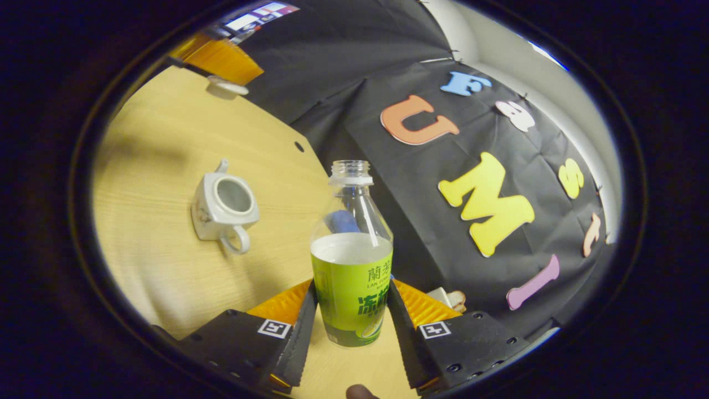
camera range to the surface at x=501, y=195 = 0.54 m.
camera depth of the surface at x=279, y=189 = 0.41 m.
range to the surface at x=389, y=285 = 0.13 m.
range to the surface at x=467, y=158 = 0.62 m.
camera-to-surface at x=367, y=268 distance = 0.10 m.
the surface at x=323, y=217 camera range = 0.12 m.
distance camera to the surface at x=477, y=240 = 0.53 m.
